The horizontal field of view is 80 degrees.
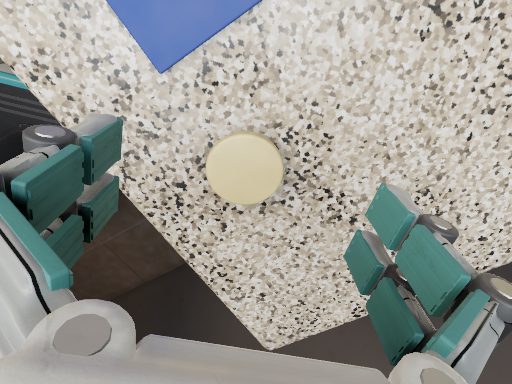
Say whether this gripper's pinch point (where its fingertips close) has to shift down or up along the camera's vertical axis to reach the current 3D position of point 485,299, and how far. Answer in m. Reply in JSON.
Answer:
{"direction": "down", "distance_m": 0.028}

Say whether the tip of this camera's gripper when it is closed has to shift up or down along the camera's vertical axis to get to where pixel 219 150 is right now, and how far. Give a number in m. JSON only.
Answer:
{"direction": "up", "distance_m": 0.038}

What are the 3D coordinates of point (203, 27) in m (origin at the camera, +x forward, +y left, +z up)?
(0.230, 0.040, 0.124)

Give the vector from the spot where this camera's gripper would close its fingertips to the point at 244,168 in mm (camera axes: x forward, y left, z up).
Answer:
(128, 6, 23)

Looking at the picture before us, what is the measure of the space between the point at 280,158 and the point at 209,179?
6.8 centimetres

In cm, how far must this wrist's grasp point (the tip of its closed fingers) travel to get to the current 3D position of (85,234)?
7.1

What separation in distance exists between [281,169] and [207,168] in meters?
0.067

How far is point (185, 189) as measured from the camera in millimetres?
301

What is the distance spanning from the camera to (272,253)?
342 mm

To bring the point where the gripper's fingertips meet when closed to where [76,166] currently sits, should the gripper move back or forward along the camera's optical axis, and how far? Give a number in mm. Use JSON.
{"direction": "back", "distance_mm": 51}

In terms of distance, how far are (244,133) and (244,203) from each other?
69 mm

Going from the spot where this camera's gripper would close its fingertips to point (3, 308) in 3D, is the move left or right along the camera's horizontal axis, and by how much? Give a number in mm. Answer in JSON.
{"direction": "left", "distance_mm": 40}

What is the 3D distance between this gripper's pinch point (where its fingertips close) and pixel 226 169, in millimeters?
132

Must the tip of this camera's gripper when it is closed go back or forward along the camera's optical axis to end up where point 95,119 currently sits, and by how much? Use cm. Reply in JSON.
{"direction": "back", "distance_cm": 3.0}

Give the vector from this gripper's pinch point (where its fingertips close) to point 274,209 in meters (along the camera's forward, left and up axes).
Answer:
(0.165, -0.023, -0.016)

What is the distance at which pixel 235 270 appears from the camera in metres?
0.354

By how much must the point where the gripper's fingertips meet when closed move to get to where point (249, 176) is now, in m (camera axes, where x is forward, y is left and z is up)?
(0.132, 0.002, 0.016)

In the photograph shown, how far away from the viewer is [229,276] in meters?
0.358

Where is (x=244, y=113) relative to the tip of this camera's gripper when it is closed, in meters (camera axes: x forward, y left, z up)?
(0.117, 0.006, 0.070)

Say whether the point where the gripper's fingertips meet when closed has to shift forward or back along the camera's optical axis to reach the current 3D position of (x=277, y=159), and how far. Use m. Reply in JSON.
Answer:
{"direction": "forward", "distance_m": 0.124}
